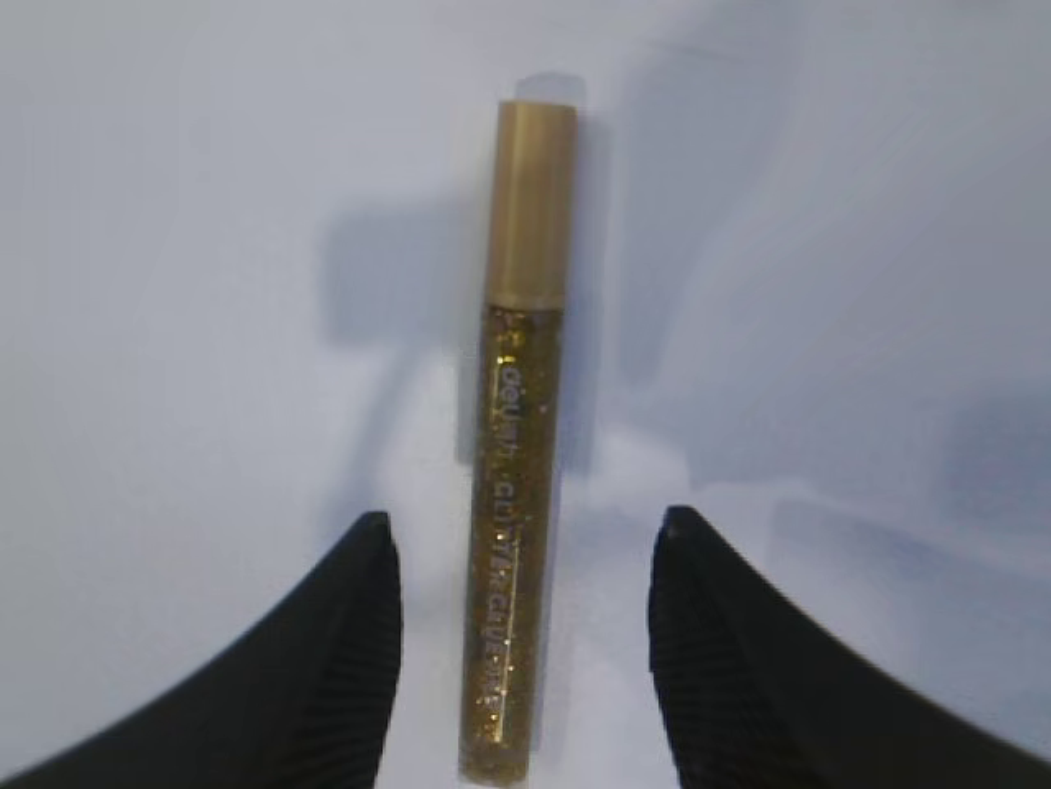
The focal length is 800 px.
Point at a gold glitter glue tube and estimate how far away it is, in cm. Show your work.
Position in the image: (518, 495)
Edge pixels: (476, 438), (556, 444)
Span in pixels = √((556 − 476)² + (444 − 438)²) = 80 px
Actual span ≈ 1.4 cm
Distance = focal length × actual span ÷ span in pixels = 800 × 1.4 ÷ 80 = 14.0 cm
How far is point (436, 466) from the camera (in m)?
0.156
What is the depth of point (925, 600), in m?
0.150
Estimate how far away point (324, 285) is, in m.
0.150
